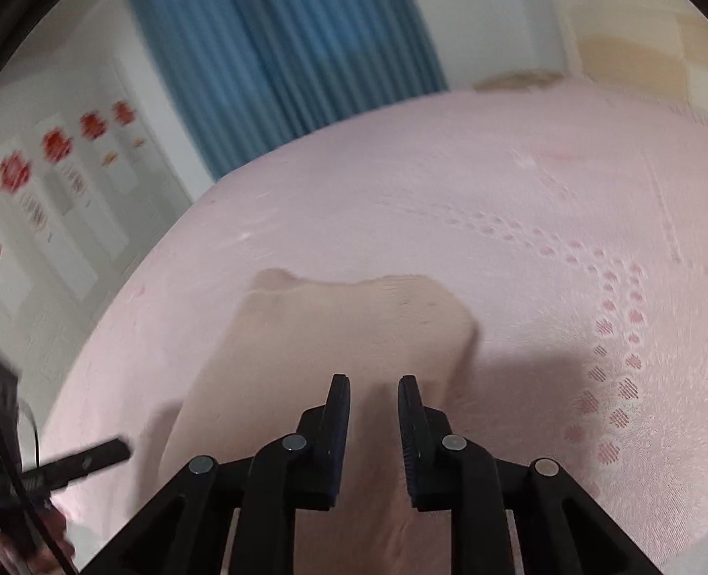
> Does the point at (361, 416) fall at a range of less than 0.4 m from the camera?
Yes
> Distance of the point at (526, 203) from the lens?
~0.29 m
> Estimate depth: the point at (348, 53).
~1.62 m
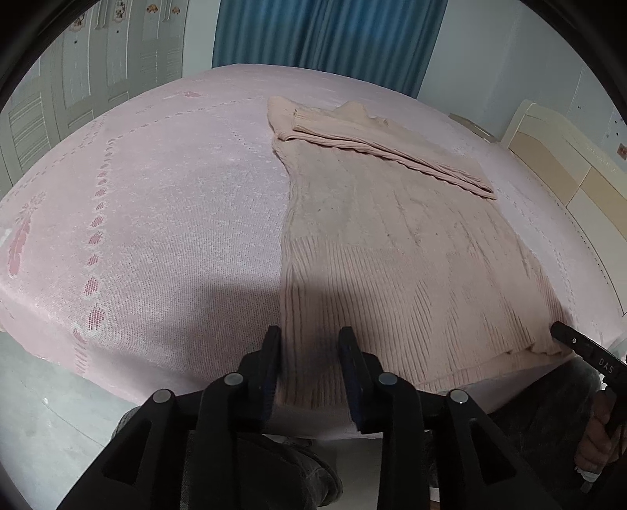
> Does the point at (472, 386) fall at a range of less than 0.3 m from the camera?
Yes
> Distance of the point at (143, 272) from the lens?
~0.13 m
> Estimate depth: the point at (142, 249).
~0.14 m
